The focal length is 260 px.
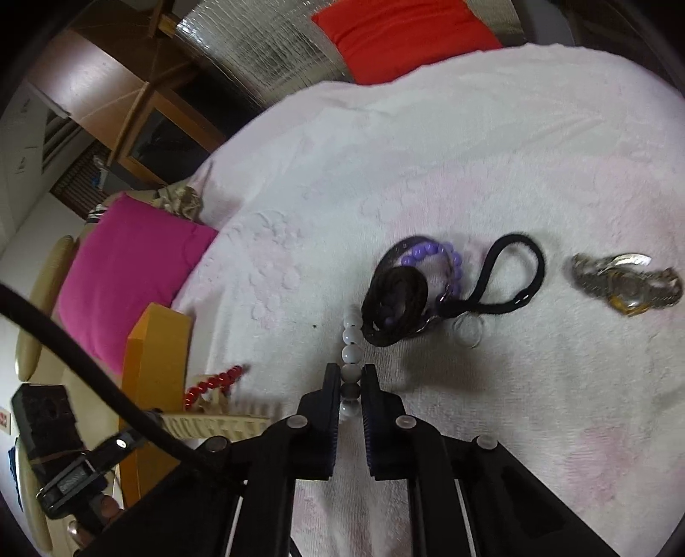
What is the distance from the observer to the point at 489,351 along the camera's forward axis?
11.3 cm

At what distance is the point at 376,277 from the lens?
152mm

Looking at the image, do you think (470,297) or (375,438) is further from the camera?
(470,297)

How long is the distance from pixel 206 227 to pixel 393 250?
18.15 inches

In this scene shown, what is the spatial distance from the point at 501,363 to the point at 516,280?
44mm

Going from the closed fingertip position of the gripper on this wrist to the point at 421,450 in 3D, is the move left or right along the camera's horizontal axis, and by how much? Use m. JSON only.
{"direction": "right", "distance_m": 0.020}

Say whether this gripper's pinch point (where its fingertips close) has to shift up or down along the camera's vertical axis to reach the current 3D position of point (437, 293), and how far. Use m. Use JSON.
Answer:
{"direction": "up", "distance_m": 0.041}

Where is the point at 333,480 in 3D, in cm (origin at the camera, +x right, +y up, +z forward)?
(-0.8, -10.3, 12.6)

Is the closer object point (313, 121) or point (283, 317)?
point (283, 317)

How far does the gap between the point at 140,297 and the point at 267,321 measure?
362 mm

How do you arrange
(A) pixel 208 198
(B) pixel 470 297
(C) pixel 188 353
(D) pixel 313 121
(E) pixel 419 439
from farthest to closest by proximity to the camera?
(A) pixel 208 198 > (D) pixel 313 121 > (C) pixel 188 353 > (B) pixel 470 297 > (E) pixel 419 439

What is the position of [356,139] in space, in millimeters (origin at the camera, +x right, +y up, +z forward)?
(12, 209, 293)

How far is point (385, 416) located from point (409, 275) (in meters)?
0.078

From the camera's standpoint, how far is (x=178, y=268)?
431 millimetres

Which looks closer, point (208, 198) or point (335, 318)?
point (335, 318)

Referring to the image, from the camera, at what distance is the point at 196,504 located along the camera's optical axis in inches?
1.73

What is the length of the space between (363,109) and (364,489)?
440 mm

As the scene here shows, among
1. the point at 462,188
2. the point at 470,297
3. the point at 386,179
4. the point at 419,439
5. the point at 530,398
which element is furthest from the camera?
the point at 386,179

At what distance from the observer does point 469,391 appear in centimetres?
11.0

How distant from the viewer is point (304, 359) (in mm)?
182

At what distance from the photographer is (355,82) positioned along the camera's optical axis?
0.494 metres

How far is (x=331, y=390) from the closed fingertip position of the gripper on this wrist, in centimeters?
2.8

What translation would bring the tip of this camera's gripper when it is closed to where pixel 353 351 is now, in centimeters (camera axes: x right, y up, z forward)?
(0.2, 1.0, 0.7)

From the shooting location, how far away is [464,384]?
113 millimetres

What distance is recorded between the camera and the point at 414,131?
229mm

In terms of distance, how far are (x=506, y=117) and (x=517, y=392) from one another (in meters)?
0.231

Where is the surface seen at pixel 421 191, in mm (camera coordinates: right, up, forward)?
(56, 81, 178)
